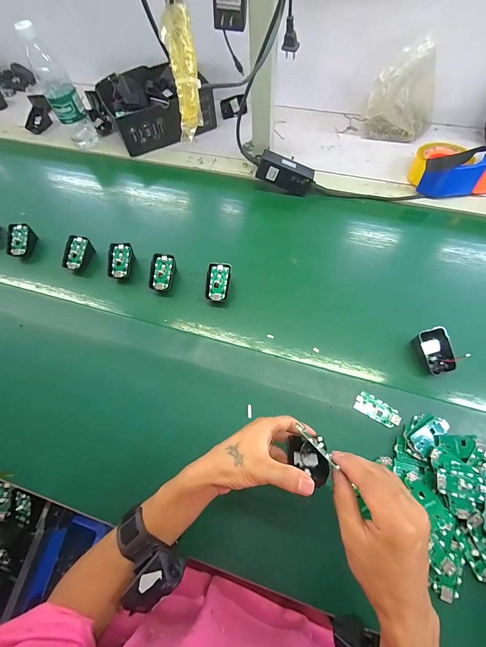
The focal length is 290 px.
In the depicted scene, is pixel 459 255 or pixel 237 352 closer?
pixel 237 352

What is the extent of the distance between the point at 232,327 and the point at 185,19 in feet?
1.373

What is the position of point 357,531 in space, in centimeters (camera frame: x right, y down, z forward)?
(10.3, 18.8, 26.1)

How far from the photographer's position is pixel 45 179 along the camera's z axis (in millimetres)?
1536

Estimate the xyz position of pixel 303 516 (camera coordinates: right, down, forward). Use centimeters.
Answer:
(7.8, 25.1, 37.6)

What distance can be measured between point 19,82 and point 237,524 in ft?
4.498

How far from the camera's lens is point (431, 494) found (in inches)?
14.81

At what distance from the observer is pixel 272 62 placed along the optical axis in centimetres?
48.3

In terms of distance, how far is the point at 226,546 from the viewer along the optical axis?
37.7 cm

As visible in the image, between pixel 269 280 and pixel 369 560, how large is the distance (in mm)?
428

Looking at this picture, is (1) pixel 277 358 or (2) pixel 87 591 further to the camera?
(1) pixel 277 358

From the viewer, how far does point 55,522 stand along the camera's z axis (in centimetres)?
50.1

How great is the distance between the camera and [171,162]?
2.325 feet

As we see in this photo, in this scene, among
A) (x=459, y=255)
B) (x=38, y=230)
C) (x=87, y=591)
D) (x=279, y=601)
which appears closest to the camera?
(x=87, y=591)

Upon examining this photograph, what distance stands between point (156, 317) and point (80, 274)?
20.5cm

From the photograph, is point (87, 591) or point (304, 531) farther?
point (304, 531)

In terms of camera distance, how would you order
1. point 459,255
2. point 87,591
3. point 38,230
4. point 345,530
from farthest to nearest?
point 38,230
point 459,255
point 87,591
point 345,530

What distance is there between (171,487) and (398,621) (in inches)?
9.08

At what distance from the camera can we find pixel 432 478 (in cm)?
38.5

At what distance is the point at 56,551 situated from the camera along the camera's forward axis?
52.1cm

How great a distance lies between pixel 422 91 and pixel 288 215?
0.379m

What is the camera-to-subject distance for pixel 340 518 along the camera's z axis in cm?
27.4

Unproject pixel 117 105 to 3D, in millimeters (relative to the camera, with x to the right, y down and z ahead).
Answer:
(-292, -506, 671)
